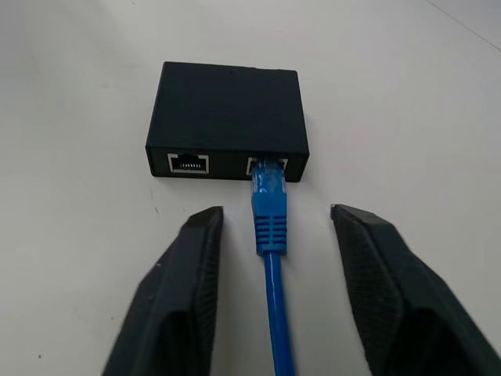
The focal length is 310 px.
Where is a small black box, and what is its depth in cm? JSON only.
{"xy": [221, 117], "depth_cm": 11.5}
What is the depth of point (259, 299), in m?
0.10
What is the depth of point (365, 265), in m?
0.07
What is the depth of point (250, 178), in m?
0.12
